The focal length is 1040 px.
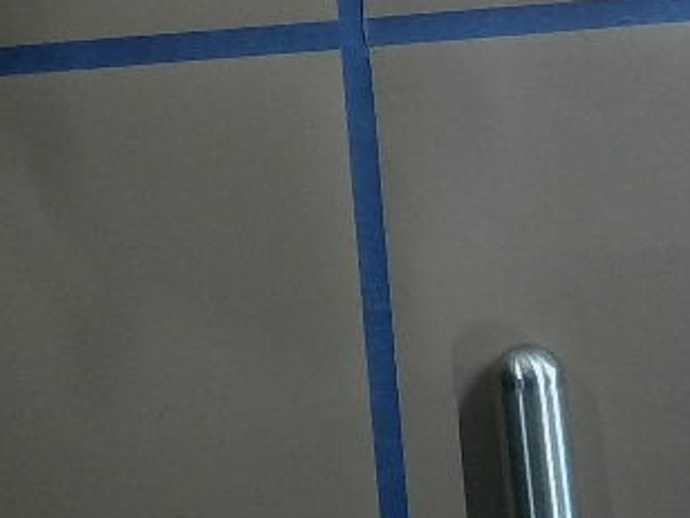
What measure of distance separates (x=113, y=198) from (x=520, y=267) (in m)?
0.14

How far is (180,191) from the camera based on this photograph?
0.36 meters

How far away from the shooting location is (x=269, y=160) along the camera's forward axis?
35.6cm

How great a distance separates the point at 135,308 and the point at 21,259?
0.04 metres

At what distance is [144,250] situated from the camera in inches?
14.34

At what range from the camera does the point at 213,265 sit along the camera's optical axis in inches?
14.26

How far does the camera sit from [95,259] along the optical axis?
36.7 cm

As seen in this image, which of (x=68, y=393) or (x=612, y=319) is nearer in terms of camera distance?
(x=612, y=319)

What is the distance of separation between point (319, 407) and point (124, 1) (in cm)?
15.1

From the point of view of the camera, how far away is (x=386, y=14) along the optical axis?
0.35 meters

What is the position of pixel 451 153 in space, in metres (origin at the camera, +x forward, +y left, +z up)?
(0.349, -0.036, 0.035)

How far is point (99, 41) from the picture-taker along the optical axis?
358 mm

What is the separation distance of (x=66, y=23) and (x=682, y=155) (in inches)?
8.34

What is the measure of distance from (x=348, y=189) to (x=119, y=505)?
132 mm

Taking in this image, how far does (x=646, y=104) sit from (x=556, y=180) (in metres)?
0.04

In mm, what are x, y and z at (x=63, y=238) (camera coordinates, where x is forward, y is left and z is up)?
(367, 94, 7)

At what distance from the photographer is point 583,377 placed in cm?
35.2

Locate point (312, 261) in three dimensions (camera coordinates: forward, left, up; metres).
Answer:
(0.358, 0.011, -0.001)

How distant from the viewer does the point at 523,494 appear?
0.35m
